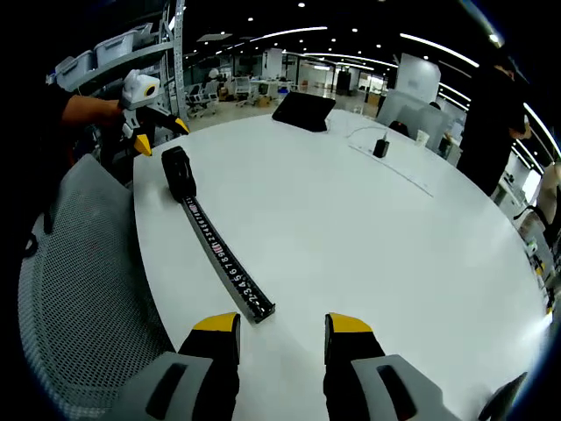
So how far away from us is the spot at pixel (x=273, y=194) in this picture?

0.313 metres

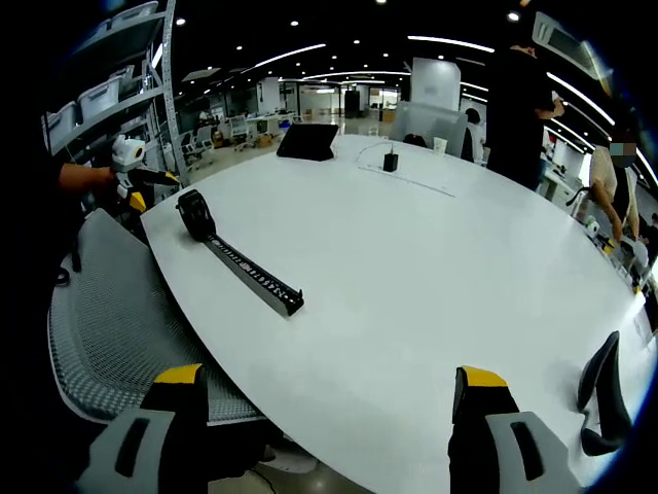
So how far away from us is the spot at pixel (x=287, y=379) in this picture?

0.174 metres

